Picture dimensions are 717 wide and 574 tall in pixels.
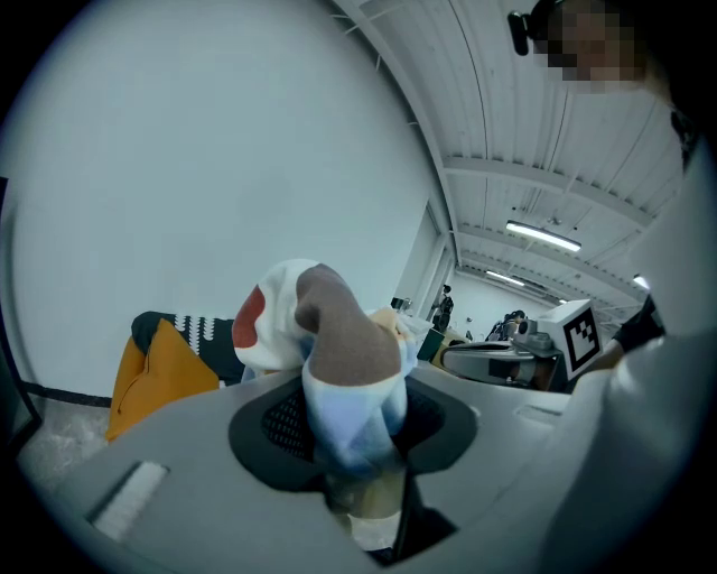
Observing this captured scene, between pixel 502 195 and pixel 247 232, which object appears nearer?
pixel 247 232

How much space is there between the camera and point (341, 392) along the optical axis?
59 millimetres

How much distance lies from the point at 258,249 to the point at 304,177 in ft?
1.499

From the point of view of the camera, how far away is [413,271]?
2.881 metres

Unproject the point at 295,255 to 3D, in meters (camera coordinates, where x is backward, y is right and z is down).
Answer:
(-0.928, -0.357, -0.178)

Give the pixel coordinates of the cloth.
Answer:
(329, 336)

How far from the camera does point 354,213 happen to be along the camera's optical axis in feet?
3.826

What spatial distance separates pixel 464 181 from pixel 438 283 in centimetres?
255.4

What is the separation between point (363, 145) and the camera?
3.283 ft

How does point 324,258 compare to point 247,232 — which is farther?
point 324,258

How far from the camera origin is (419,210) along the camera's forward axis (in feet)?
6.339

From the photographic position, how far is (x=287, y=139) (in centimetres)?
65.2

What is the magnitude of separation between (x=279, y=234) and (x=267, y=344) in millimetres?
861

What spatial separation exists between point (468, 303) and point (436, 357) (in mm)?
2866

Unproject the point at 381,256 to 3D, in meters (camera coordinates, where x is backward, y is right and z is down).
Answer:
(-1.594, 0.230, -0.286)

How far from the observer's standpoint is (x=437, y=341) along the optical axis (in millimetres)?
2735

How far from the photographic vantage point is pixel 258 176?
0.636 m
